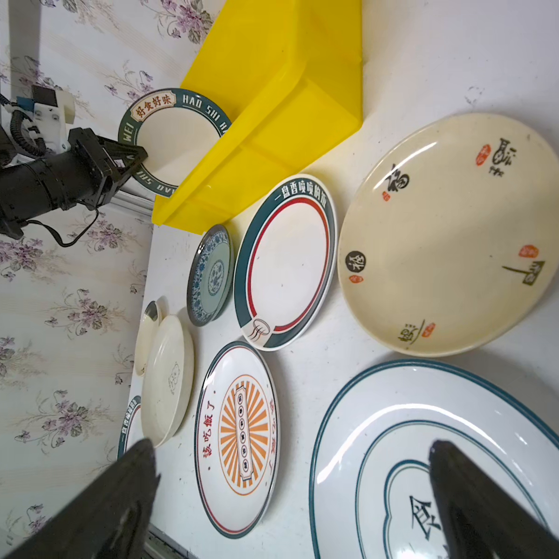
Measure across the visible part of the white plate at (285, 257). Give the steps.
True span ~ 17.6 cm
Edge pixels: (259, 348), (311, 176)
Apparent span = sqrt((311 - 259)**2 + (348 - 176)**2) = 180 px
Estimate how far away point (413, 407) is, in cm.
20.6
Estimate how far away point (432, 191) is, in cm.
22.6
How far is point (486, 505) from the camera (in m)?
0.07
